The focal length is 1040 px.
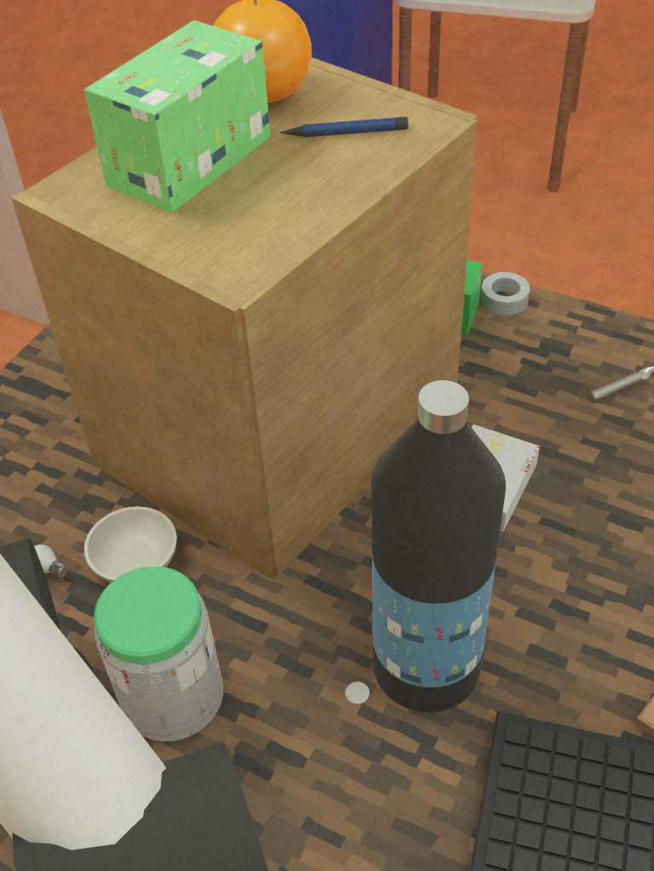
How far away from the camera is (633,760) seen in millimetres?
773

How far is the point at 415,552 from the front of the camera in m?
0.67

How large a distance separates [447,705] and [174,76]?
518 mm

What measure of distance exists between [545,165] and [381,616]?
2.12 metres

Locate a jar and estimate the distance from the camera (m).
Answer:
(159, 652), 0.722 m

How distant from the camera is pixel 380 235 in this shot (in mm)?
793

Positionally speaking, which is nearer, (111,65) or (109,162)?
(109,162)

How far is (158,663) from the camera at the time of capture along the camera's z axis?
733 millimetres

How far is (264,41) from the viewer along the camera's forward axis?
808 mm

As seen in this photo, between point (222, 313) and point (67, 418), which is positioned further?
point (67, 418)

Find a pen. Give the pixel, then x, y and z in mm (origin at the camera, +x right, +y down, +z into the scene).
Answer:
(350, 127), at (19, -245, 824)

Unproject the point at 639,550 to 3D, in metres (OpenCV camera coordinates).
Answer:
(0.278, 0.102, 0.922)

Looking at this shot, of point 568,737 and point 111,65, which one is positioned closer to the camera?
point 568,737

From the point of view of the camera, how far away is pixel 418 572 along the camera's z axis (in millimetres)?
686

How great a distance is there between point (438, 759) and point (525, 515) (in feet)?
0.84

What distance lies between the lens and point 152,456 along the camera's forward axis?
915 millimetres

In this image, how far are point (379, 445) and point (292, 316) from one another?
25.5cm

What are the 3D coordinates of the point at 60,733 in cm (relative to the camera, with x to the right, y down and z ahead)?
(-11.0, 12.3, 42.9)

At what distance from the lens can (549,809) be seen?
29.54 inches
